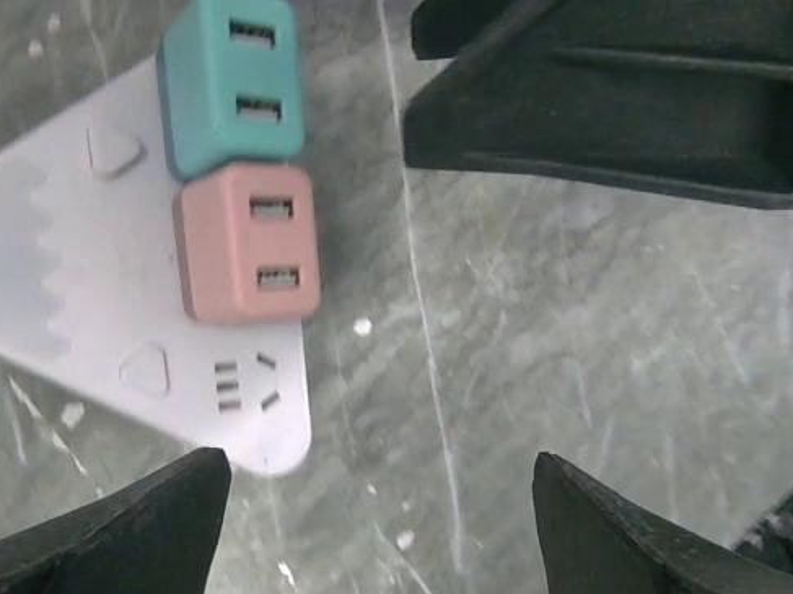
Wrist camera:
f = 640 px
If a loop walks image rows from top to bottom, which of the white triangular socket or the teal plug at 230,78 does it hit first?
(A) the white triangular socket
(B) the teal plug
B
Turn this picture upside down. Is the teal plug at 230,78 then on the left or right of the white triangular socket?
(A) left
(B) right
A
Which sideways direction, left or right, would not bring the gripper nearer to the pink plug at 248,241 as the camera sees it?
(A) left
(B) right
B
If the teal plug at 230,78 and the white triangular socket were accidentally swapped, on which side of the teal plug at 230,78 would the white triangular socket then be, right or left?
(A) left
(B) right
B
